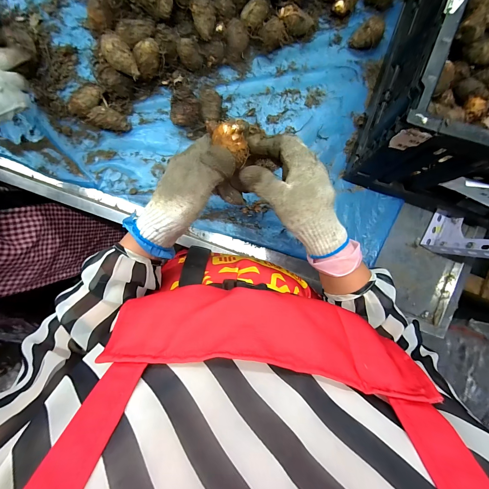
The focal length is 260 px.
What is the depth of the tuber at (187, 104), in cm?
44.1
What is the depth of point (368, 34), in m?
0.439
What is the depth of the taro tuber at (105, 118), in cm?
43.9
